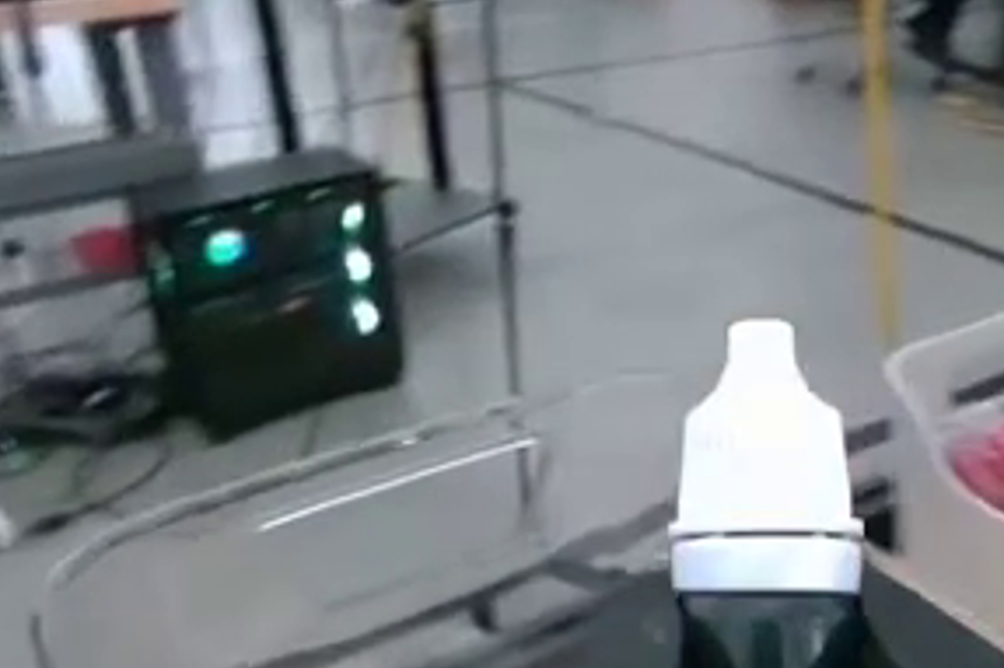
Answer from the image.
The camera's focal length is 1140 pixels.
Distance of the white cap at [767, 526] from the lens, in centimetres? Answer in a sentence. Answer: The distance between the lens and the white cap at [767, 526] is 9.9 centimeters.
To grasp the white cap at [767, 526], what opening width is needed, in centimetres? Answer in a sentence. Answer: Width-wise, the white cap at [767, 526] comes in at 1.5 centimeters.
